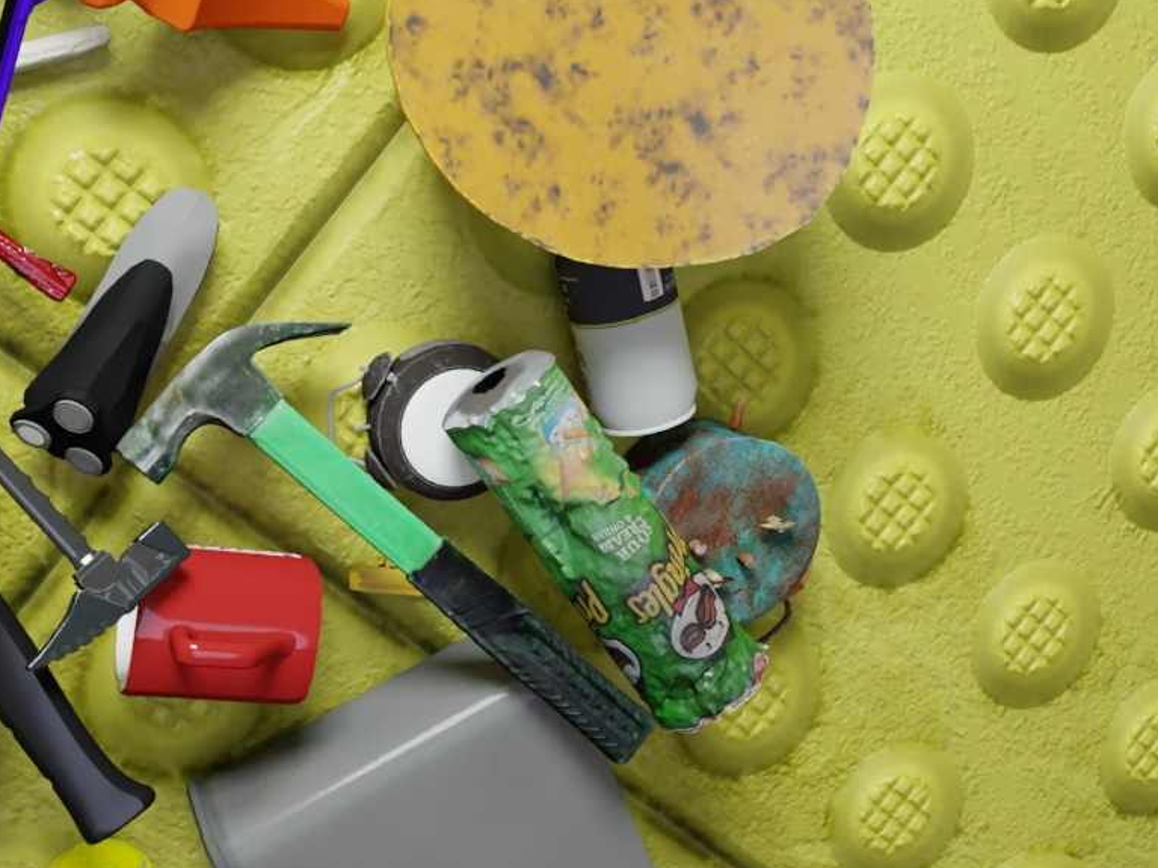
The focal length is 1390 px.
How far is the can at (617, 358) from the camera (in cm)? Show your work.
Opposite edges: (609, 267), (648, 435)
Real span parallel to the image plane ≈ 10.0 cm
Span in the image = sqrt((648 - 609)^2 + (435 - 267)^2) = 172 px
Distance from the camera = focal length * real span / span in the image = 1390 * 10.0 / 172 = 80.8 cm
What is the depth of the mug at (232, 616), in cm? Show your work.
Opposite edges: (116, 626), (321, 626)
Real span parallel to the image plane ≈ 10.9 cm
Span in the image = 321 - 116 = 205 px
Distance from the camera = focal length * real span / span in the image = 1390 * 10.9 / 205 = 73.9 cm
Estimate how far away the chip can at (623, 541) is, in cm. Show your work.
Opposite edges: (486, 369), (734, 709)
Real span parallel to the image plane ≈ 23.0 cm
Span in the image = sqrt((734 - 486)^2 + (709 - 369)^2) = 421 px
Distance from the camera = focal length * real span / span in the image = 1390 * 23.0 / 421 = 75.9 cm
